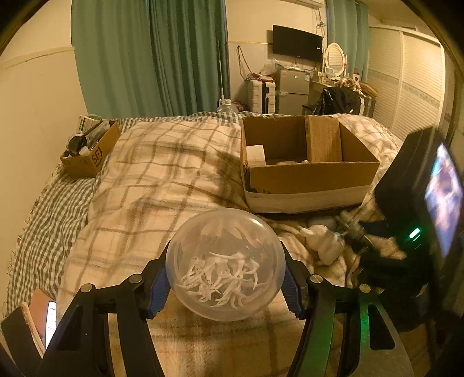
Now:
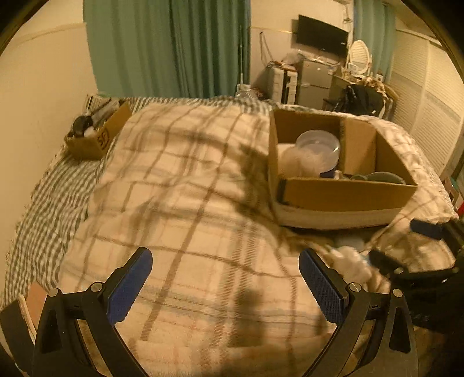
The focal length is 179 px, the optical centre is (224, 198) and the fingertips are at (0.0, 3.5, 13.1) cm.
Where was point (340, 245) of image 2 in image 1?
[311, 225]
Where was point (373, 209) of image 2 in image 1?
[337, 189]
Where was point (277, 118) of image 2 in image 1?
[246, 124]
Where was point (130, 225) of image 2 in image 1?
[128, 217]
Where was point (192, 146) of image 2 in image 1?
[176, 155]
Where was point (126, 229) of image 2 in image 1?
[124, 220]
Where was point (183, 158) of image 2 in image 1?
[168, 166]
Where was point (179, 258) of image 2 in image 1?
[167, 236]
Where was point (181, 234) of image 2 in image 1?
[168, 220]
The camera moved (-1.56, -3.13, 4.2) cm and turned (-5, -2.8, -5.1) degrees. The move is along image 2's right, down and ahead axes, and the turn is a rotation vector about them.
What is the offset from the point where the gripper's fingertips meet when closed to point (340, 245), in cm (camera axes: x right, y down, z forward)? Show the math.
In image 1: (311, 225)
Lens distortion: too large to triangulate
Estimated depth ≈ 20.8 cm
Right of the camera ≈ 16.4 cm
Down from the camera ≈ 6.7 cm
Offset = (right, down, depth) - fingertips = (16.4, 6.7, 20.8) - (0.0, 3.5, 13.1) = (16.4, 3.2, 7.7) cm
If I closed now, would that point be between the fingertips? no
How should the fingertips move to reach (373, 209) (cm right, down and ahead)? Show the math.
In image 1: (337, 189)
Lens distortion: too large to triangulate
Estimated depth ≈ 17.1 cm
Right of the camera ≈ 19.1 cm
Down from the camera ≈ 1.4 cm
Offset = (right, down, depth) - fingertips = (19.1, 1.4, 17.1) - (0.0, 3.5, 13.1) = (19.1, -2.1, 4.0) cm
If I closed now, would that point be between the fingertips? no
